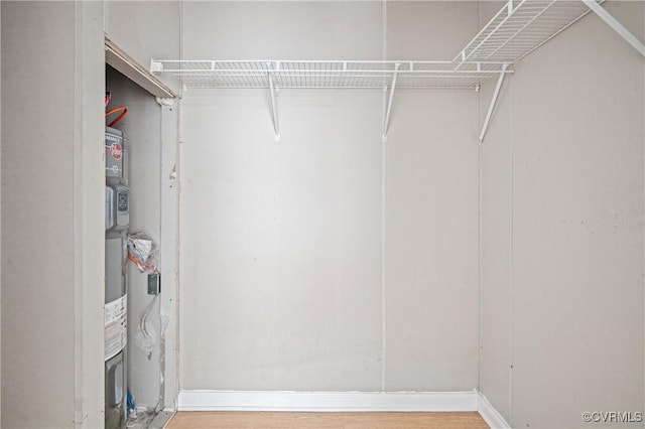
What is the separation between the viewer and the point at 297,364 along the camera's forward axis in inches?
95.0

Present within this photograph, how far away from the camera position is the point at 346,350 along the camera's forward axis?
2.41 metres

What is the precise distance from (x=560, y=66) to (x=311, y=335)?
177 cm

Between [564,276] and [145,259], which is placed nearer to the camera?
[564,276]

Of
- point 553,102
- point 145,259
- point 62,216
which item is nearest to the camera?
point 62,216

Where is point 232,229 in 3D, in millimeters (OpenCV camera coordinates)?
(-509, 82, 2410)

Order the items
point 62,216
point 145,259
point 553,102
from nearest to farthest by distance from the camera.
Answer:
point 62,216 < point 553,102 < point 145,259

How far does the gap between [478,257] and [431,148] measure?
0.67 meters

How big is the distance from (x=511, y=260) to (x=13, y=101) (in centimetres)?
210

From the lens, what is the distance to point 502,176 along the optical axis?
212cm

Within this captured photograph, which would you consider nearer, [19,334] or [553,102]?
[19,334]

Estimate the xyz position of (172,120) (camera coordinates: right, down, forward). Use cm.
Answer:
(-83, -52, 236)

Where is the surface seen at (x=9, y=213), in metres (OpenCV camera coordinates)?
(-1.03, 0.00, 1.41)

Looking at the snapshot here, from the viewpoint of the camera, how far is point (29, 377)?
4.65ft

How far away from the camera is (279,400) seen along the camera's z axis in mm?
2391

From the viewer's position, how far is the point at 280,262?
241 centimetres

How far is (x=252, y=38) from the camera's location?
2.39 meters

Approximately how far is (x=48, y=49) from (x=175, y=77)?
0.95 m

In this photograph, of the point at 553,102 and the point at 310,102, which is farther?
the point at 310,102

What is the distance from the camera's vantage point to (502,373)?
2113 mm

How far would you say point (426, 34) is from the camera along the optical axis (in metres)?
2.37

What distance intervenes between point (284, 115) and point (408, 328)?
4.55 feet

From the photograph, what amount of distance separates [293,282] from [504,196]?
1197mm
